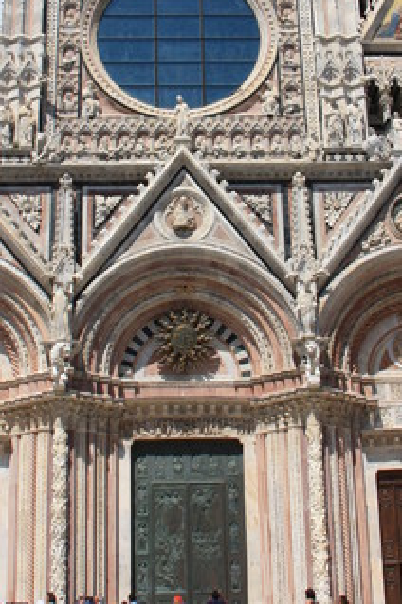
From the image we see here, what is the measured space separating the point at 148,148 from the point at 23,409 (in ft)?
19.0

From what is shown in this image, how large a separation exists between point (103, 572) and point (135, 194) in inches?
275

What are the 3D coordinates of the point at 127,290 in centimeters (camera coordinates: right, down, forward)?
(-136, -22, 2303)

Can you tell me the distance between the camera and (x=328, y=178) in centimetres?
2397

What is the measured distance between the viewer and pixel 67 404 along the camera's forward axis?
21797 mm

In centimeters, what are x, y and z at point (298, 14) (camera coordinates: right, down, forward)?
(209, -614, 2580)

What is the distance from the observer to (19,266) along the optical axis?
898 inches

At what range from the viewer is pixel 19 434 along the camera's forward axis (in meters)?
22.4

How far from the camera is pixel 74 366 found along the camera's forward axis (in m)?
22.3

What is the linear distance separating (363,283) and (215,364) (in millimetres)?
3193

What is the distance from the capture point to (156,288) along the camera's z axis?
23.3m

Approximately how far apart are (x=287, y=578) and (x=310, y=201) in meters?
6.97

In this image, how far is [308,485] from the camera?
72.3ft

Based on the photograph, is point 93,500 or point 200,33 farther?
point 200,33

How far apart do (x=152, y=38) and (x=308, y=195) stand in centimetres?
518

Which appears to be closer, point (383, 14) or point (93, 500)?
point (93, 500)

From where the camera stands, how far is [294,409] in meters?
22.4

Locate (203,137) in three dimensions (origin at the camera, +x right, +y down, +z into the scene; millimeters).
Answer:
(59, -3299, 24459)

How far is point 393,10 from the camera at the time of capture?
2608cm

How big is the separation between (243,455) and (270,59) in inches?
324
